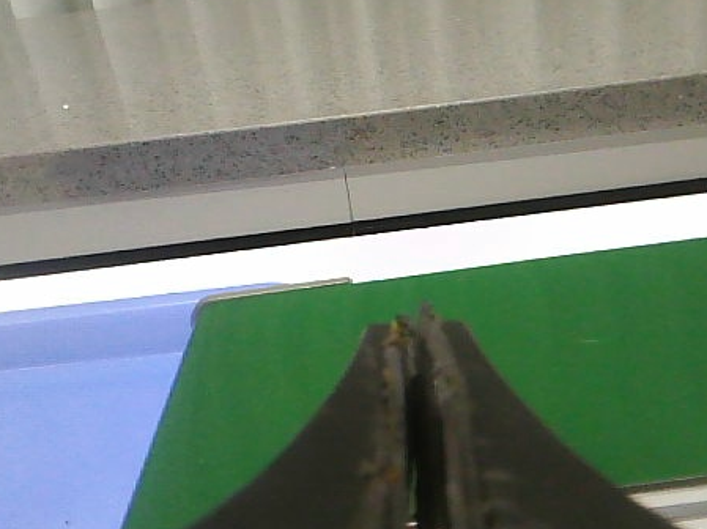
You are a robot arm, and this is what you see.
* **depth of the spot at pixel (701, 332):** 30.6 centimetres.
* **the blue tray distance to camera:** 41.3 centimetres.
* **d(the spot at pixel (166, 336), the spot at pixel (48, 321)):** 6.6 centimetres.
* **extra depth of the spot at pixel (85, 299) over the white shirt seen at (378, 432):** Not in the image.
